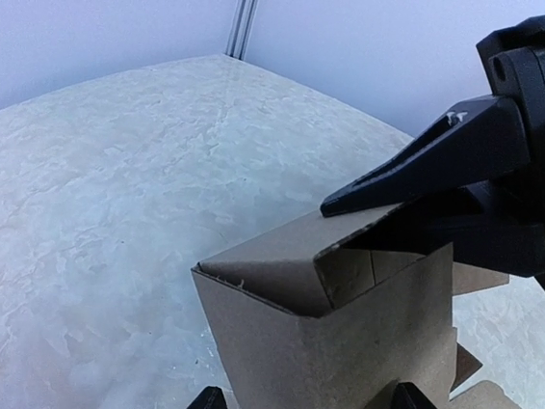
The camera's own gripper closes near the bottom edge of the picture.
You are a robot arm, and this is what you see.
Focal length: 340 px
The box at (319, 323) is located 4 centimetres from the end effector's fingertips.
